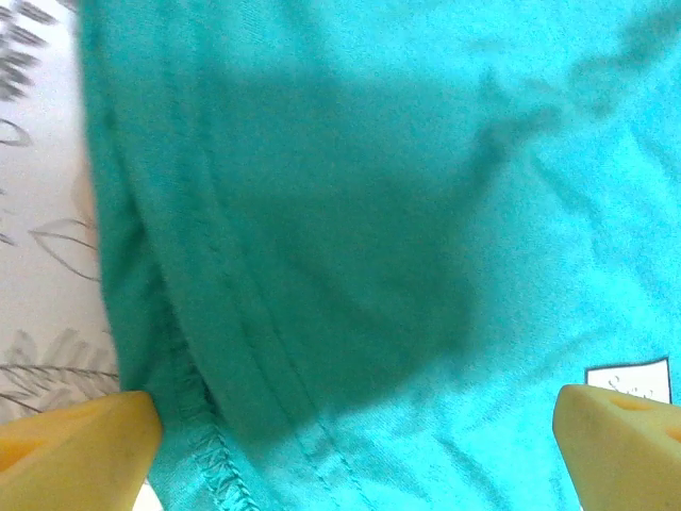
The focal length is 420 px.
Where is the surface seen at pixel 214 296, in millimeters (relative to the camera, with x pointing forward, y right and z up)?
(96, -30, -9)

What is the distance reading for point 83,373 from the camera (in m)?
0.09

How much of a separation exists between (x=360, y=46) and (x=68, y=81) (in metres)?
0.06

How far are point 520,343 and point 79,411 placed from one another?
111mm

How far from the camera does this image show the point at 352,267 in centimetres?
10.4

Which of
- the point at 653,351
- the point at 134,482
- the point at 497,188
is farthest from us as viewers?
the point at 653,351

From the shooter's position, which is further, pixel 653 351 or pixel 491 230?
pixel 653 351

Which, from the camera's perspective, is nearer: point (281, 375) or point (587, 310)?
point (281, 375)

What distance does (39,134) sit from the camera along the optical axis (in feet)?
0.28

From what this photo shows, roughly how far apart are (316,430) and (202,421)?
0.03 metres

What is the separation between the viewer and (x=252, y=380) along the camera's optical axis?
3.91 inches

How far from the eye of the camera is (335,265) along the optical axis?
10.3 cm

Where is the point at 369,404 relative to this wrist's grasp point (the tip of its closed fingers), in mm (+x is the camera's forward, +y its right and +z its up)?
(15, 5, -4)

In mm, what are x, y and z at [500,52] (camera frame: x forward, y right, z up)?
(110, 42, 54)

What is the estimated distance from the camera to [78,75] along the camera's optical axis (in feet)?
0.28

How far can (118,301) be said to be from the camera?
0.09m

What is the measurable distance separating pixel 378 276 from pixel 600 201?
0.07 meters

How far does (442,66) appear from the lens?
4.16 inches

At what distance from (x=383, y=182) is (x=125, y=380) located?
0.250 ft

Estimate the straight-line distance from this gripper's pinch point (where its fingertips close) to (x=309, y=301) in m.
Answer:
0.03

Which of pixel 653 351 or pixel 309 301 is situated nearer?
pixel 309 301

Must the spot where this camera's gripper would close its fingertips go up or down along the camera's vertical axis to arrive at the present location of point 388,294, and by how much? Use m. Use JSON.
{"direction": "up", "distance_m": 0.024}

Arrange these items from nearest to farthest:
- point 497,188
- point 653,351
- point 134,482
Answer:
point 134,482, point 497,188, point 653,351

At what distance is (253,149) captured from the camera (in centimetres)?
9.5

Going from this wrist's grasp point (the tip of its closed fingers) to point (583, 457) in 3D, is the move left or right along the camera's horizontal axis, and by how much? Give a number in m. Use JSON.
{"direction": "right", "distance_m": 0.047}

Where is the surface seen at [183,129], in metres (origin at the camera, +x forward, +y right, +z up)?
(0.090, -0.035, 0.028)

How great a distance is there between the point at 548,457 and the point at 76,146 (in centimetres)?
15.3
